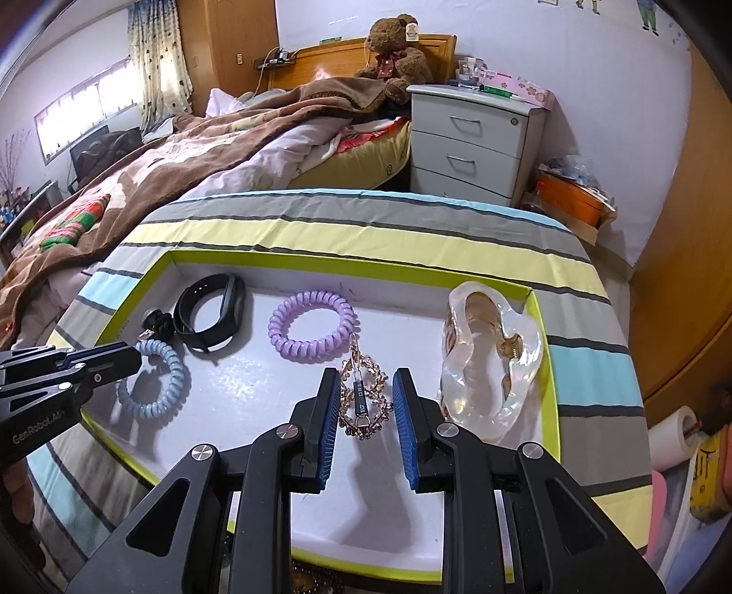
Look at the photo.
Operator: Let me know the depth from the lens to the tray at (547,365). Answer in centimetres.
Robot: ~11.5 centimeters
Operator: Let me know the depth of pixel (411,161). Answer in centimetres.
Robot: ~90.8 centimeters
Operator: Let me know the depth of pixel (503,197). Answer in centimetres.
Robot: ~77.2 centimeters
